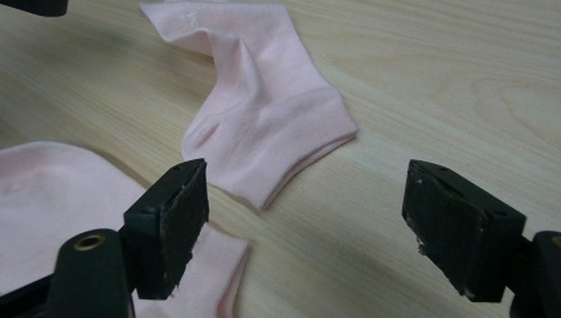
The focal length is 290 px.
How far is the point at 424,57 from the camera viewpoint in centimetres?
16.3

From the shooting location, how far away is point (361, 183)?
14.1cm

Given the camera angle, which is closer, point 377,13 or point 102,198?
point 102,198

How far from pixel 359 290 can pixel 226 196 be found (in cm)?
7.7

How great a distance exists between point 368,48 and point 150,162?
146 millimetres

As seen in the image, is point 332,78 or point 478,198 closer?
point 478,198

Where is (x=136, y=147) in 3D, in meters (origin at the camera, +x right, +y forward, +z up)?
(-0.086, 0.173, 0.007)

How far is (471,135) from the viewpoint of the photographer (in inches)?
5.56

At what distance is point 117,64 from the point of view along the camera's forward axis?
8.06 inches

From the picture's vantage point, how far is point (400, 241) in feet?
0.421

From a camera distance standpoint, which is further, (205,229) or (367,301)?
(205,229)

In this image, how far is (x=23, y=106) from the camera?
205 mm

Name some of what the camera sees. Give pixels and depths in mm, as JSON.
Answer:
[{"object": "flat sock", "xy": [52, 199], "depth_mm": 169}]

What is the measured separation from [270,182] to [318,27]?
11.0cm

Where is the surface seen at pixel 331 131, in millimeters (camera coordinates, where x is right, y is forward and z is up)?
(27, 151, 14)

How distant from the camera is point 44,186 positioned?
174mm

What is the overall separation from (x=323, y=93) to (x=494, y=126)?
86 mm

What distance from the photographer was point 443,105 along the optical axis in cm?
15.0
